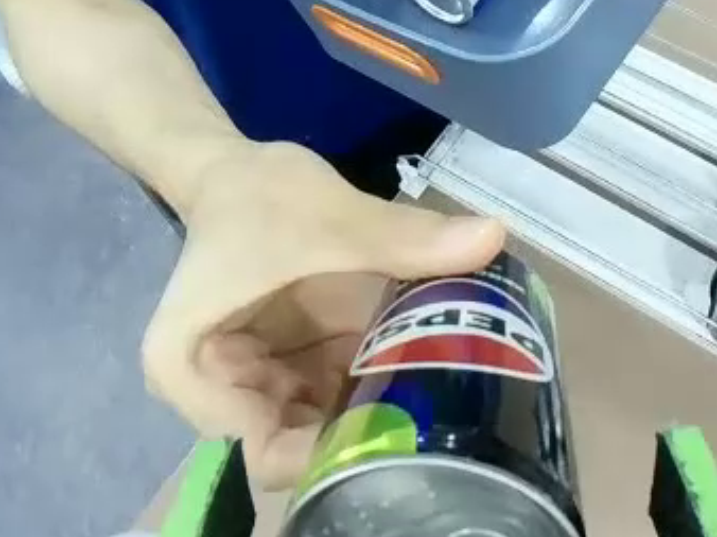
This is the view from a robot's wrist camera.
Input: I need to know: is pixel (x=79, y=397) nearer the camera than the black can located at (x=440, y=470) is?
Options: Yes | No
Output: No
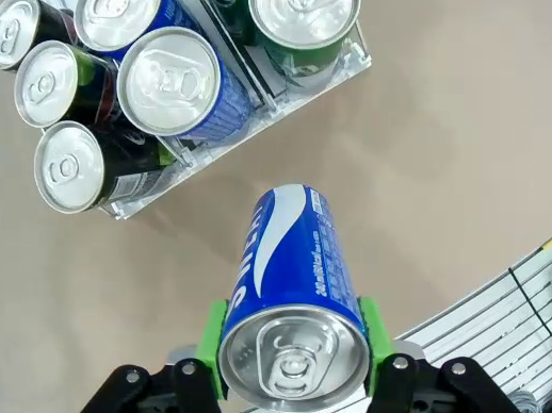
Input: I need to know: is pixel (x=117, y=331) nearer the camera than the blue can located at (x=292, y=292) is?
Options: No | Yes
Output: No
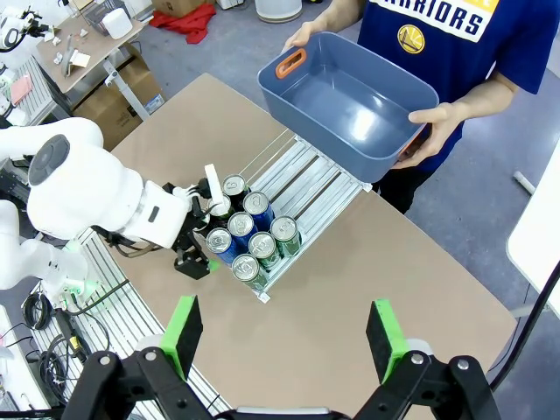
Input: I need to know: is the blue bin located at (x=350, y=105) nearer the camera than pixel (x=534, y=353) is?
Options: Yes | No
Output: Yes
